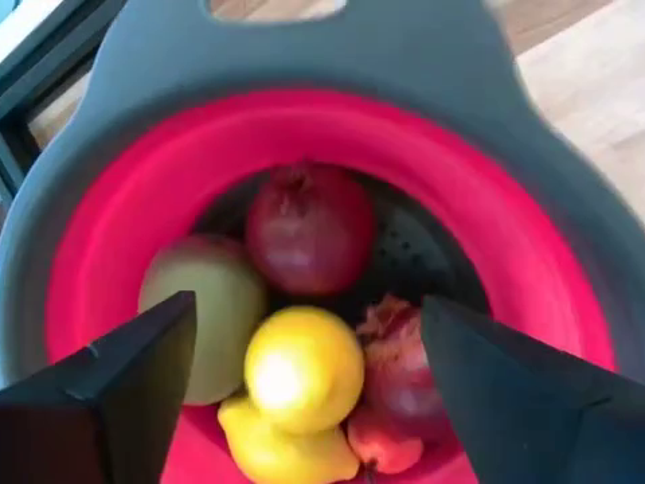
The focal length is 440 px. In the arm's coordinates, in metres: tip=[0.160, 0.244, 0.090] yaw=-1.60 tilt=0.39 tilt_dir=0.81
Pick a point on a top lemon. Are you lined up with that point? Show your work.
Top lemon: pixel (304, 370)
Spot straight below the gripper: (339, 289)
Error right in the image: about -0.008 m
Error up in the image: about -0.023 m
Image right, in the arm's axes = (cos(yaw), sin(yaw)) = (cos(-1.60), sin(-1.60)) = (-0.029, -1.000)
Image up, in the arm's axes = (-sin(yaw), cos(yaw)) = (1.000, -0.029)
Move = error right * image right + error up * image up = -0.008 * (-0.029, -1.000) + (-0.023) * (1.000, -0.029) = (-0.023, 0.009) m
Target = tip + move = (0.160, 0.244) + (-0.023, 0.009) = (0.137, 0.253) m
Distance to move = sqrt((-0.023)^2 + 0.009^2) = 0.025 m
Lined up (within 0.02 m)? 0.025 >= 0.02, so no
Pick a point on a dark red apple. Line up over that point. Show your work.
Dark red apple: pixel (308, 230)
Spot straight below the gripper: (339, 289)
Error right in the image: about -0.009 m
Error up in the image: about 0.022 m
Image right, in the arm's axes = (cos(yaw), sin(yaw)) = (cos(-1.60), sin(-1.60)) = (-0.029, -1.000)
Image up, in the arm's axes = (-sin(yaw), cos(yaw)) = (1.000, -0.029)
Move = error right * image right + error up * image up = -0.009 * (-0.029, -1.000) + 0.022 * (1.000, -0.029) = (0.022, 0.008) m
Target = tip + move = (0.160, 0.244) + (0.022, 0.008) = (0.182, 0.252) m
Distance to move = sqrt(0.022^2 + 0.008^2) = 0.023 m
Lined up before moving (within 0.02 m)? 0.023 >= 0.02, so no
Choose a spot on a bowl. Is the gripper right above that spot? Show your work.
Bowl: pixel (82, 242)
Spot straight below the gripper: (339, 289)
Error right in the image: about -0.090 m
Error up in the image: about 0.016 m
Image right, in the arm's axes = (cos(yaw), sin(yaw)) = (cos(-1.60), sin(-1.60)) = (-0.029, -1.000)
Image up, in the arm's axes = (-sin(yaw), cos(yaw)) = (1.000, -0.029)
Move = error right * image right + error up * image up = -0.090 * (-0.029, -1.000) + 0.016 * (1.000, -0.029) = (0.019, 0.090) m
Target = tip + move = (0.160, 0.244) + (0.019, 0.090) = (0.179, 0.334) m
Distance to move = sqrt(0.019^2 + 0.090^2) = 0.092 m
Lined up (within 0.02 m)? 0.092 >= 0.02, so no
